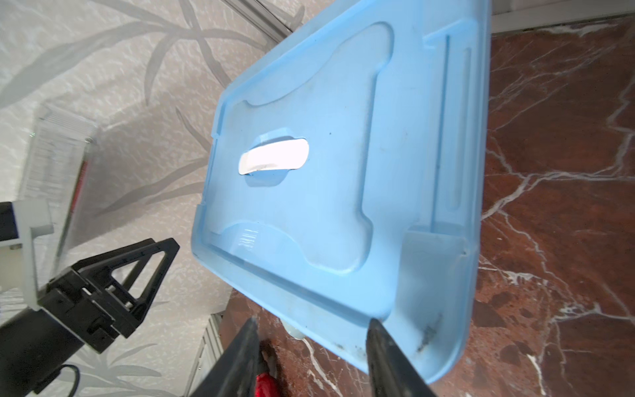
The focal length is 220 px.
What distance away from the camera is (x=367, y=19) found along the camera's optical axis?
0.529 feet

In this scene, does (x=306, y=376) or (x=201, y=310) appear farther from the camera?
(x=201, y=310)

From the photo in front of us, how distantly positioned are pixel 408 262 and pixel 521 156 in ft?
0.683

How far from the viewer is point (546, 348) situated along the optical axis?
18.8cm

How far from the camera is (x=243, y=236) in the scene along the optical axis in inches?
9.12

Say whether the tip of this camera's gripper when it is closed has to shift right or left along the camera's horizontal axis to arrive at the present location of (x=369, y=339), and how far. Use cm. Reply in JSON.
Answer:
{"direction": "right", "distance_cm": 2.5}

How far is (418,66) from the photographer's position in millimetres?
125

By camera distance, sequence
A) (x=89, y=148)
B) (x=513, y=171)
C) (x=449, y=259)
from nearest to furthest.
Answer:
(x=449, y=259), (x=513, y=171), (x=89, y=148)

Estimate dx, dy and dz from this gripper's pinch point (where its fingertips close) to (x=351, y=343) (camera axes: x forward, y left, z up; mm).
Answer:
(25, -24, -21)

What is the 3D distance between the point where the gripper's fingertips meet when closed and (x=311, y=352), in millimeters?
333

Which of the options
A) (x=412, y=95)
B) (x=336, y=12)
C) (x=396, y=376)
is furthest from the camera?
(x=336, y=12)

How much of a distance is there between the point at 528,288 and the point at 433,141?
192 millimetres

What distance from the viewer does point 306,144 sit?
183mm

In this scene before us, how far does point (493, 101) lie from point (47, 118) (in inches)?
25.10

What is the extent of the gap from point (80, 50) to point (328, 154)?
0.471 metres

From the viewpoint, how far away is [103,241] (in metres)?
0.462

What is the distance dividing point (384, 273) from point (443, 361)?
0.041 m

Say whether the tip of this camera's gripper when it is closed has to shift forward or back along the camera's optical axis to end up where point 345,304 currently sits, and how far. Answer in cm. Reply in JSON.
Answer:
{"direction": "forward", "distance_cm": 3.8}

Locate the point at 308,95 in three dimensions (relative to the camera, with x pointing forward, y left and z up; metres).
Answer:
(0.194, 0.001, 0.085)

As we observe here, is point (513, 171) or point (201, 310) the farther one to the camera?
point (201, 310)

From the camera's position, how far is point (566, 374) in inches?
7.02

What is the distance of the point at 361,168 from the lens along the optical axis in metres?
0.140

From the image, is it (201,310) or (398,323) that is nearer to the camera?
(398,323)

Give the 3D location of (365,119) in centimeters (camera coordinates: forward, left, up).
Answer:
(14.5, -3.7, 4.9)

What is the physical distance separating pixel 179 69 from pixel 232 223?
367 millimetres

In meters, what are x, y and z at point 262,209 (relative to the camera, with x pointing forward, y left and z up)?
(0.213, 0.044, -0.008)

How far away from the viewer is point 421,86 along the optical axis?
121mm
